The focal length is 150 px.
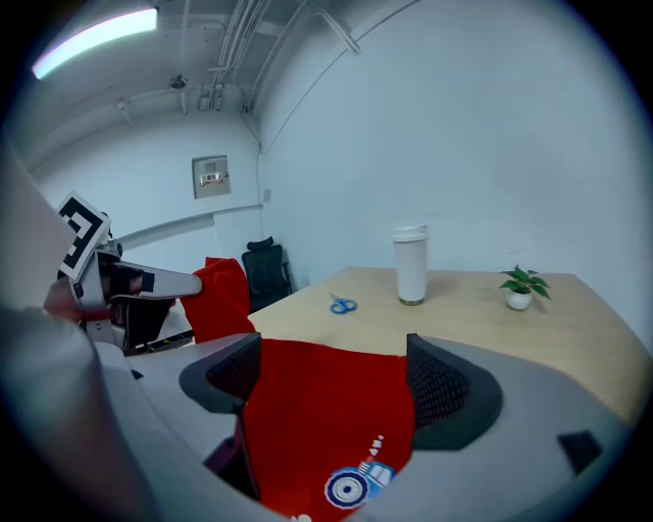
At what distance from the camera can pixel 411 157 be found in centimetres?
55.0

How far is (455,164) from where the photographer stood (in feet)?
1.404

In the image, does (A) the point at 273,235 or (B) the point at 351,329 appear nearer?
(B) the point at 351,329

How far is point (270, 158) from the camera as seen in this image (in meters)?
1.587

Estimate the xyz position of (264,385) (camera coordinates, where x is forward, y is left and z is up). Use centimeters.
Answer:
(19.1, 9.8, -19.6)

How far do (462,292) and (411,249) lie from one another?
0.717 feet

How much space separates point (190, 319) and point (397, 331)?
1.142ft

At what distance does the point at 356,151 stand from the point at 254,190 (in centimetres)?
159.0

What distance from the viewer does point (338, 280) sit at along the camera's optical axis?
2.081 ft

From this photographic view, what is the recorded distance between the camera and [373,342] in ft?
0.882

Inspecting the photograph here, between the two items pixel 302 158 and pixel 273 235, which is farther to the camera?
pixel 273 235

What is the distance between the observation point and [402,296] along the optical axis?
368 mm

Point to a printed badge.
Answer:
(357, 487)

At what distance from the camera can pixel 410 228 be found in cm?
31.7

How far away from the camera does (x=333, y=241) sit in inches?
44.36

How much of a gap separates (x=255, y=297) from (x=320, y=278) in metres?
0.733

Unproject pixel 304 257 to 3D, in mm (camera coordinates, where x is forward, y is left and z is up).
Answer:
(1528, 232, 29)

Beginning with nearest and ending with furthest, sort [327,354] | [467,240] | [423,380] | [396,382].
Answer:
[423,380] → [396,382] → [327,354] → [467,240]
